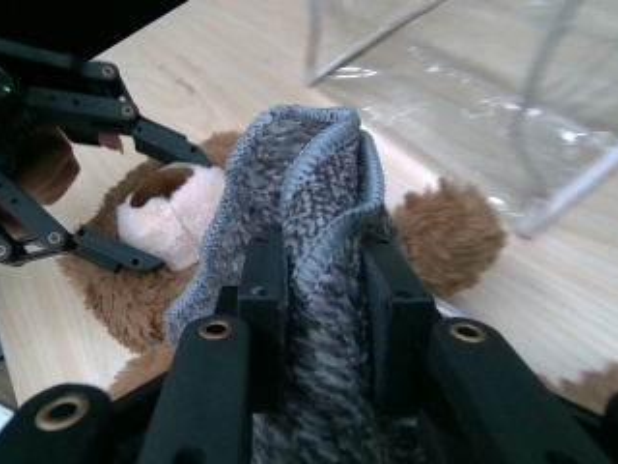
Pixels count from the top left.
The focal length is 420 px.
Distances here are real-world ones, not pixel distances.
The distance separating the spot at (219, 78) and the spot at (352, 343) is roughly 16.8 inches.
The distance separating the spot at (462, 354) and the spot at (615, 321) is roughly 8.9 inches.
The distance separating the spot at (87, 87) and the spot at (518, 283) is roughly 10.3 inches.
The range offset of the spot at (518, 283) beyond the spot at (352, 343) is 7.0 inches.
